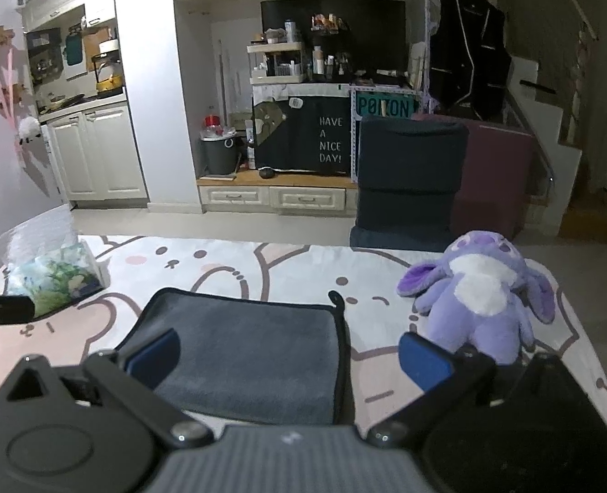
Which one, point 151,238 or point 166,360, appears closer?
point 166,360

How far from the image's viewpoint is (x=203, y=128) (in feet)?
7.060

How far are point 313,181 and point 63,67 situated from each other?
2.558m

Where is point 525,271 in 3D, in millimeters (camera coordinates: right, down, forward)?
(323, 34, 417)

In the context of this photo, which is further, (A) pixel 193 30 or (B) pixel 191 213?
(B) pixel 191 213

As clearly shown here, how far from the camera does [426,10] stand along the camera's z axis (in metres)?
1.396

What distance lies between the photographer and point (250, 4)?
1860 mm

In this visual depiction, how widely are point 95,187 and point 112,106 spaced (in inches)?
28.83

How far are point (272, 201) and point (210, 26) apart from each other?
1.359 meters

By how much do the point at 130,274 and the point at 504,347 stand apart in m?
0.593

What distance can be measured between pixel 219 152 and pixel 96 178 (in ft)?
3.585

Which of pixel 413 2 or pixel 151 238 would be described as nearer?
pixel 151 238

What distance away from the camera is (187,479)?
0.041 m

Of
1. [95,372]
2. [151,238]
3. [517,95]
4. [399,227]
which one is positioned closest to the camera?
[95,372]

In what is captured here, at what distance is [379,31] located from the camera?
1858mm

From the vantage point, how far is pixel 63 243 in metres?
0.472

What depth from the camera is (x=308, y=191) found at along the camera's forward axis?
2.111 metres

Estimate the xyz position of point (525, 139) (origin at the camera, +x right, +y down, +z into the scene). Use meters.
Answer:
(1.199, -0.582, 1.477)

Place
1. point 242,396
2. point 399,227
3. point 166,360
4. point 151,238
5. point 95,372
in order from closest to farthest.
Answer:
point 95,372
point 166,360
point 242,396
point 151,238
point 399,227

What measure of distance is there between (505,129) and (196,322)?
1777 mm

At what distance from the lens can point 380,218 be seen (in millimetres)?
1218

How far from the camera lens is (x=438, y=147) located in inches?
41.27

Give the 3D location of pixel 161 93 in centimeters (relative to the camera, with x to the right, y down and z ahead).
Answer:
(-88.6, -97.3, 185.3)
